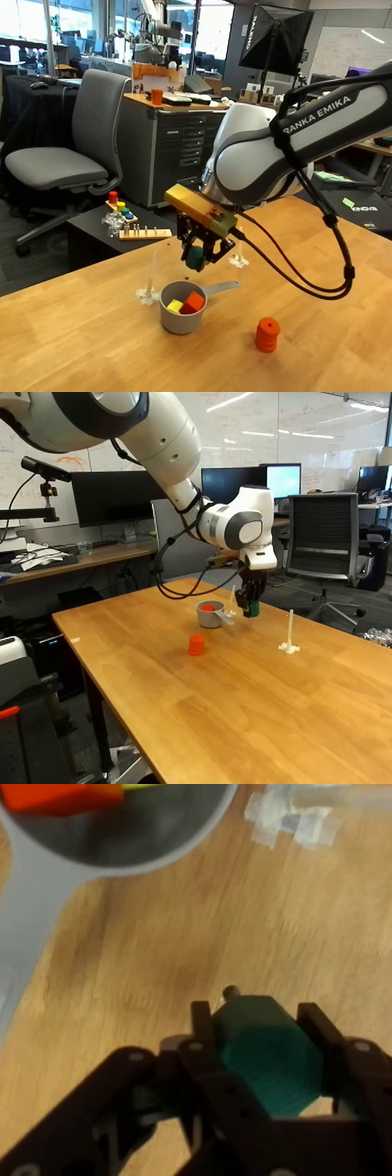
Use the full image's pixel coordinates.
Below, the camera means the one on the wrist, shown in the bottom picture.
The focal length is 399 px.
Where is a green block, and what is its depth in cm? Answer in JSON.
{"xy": [270, 1056], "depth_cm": 13.3}
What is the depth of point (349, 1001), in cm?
22.2
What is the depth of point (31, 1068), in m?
0.202
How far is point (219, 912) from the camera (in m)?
0.199
